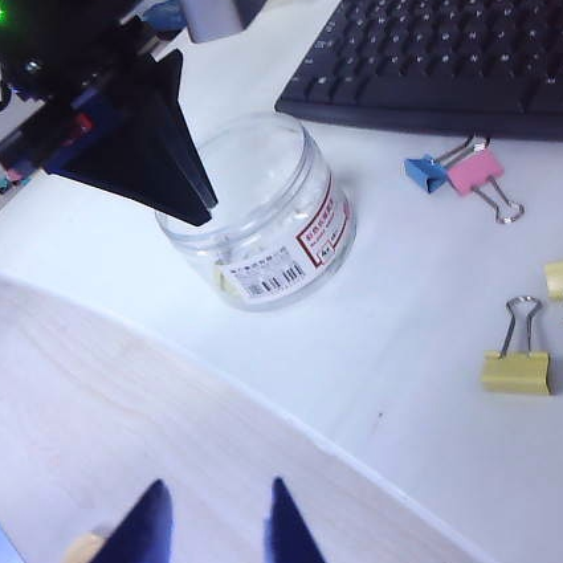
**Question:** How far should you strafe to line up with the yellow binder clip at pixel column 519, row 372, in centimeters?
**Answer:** Maybe 10.4 cm right.

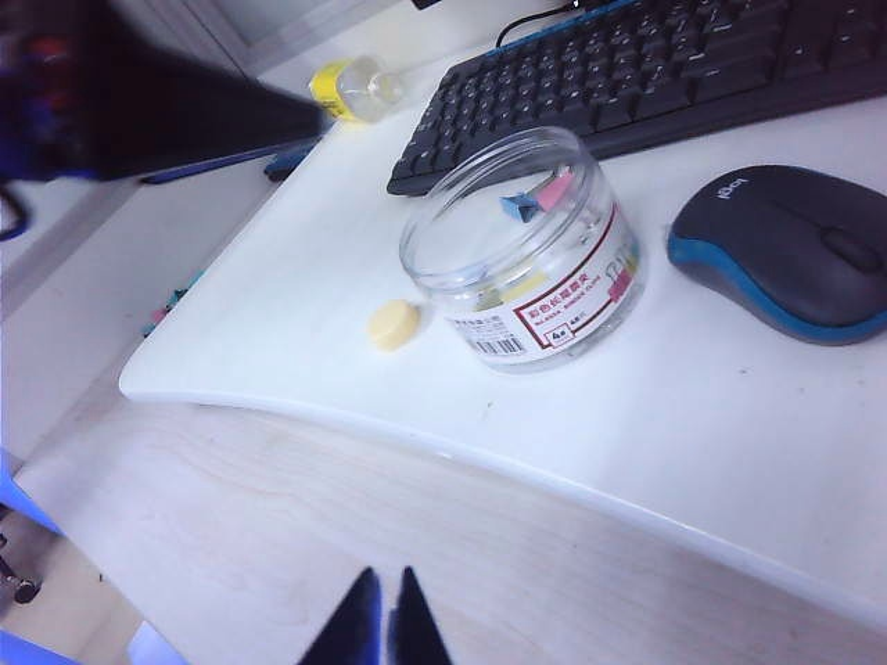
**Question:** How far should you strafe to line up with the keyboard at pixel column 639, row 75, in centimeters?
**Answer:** Maybe 11.1 cm right.

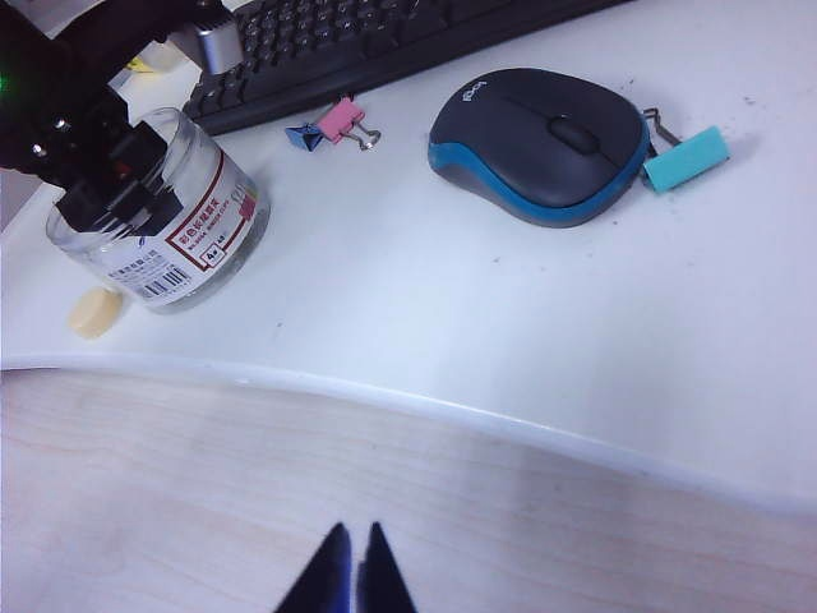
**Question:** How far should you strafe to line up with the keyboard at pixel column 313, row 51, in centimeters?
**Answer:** Maybe 6.7 cm left.

